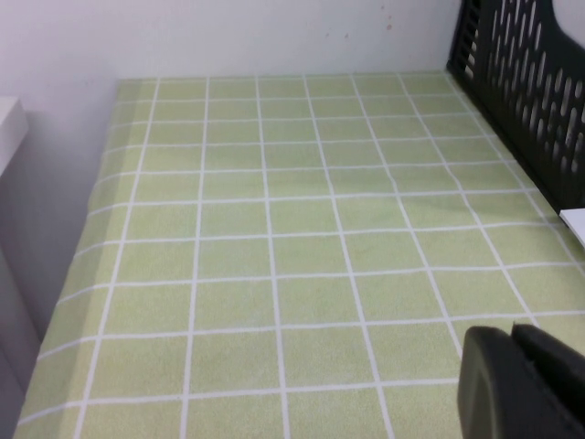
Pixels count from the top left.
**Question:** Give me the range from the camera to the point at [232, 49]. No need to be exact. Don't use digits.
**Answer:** Fifty-six centimetres

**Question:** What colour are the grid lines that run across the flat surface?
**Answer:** The grid lines are white.

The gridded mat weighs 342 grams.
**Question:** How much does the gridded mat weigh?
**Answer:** 342 grams

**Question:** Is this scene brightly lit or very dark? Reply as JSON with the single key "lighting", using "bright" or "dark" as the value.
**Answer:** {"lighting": "bright"}

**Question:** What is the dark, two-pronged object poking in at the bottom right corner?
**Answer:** Probably the robot's gripper

